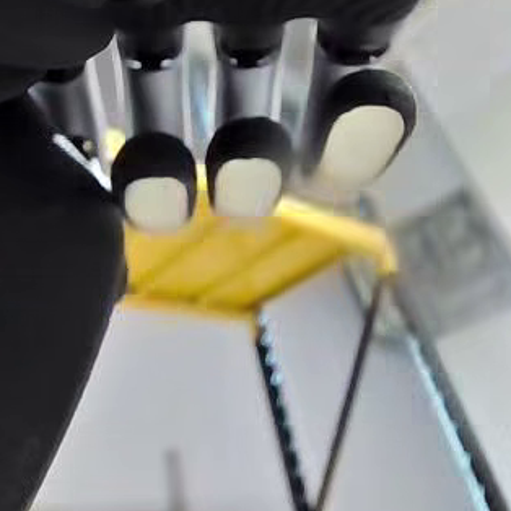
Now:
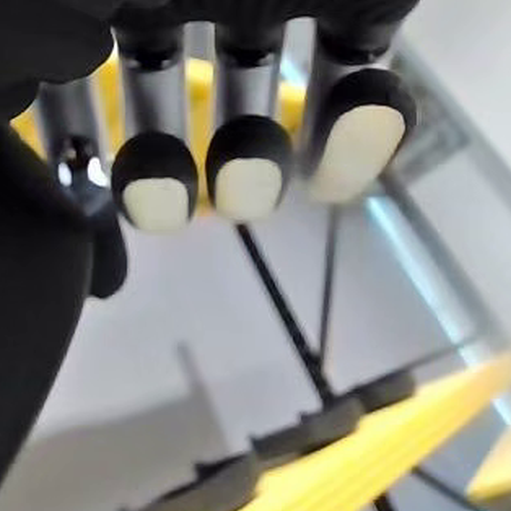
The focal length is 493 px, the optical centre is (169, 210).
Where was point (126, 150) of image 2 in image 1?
on the gripper
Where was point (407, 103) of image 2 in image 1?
on the gripper
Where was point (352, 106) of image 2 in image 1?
on the gripper
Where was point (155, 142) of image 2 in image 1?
on the gripper
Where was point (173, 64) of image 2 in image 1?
on the gripper
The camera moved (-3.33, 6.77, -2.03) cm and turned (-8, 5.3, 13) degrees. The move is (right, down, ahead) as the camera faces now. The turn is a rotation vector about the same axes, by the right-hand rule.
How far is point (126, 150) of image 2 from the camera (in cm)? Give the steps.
Match in image 1: it moves with the camera, so can't triangulate
Depth by eye ≈ 11.0 cm
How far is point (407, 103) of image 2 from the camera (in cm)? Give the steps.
Match in image 1: it moves with the camera, so can't triangulate
Depth by eye ≈ 10.0 cm
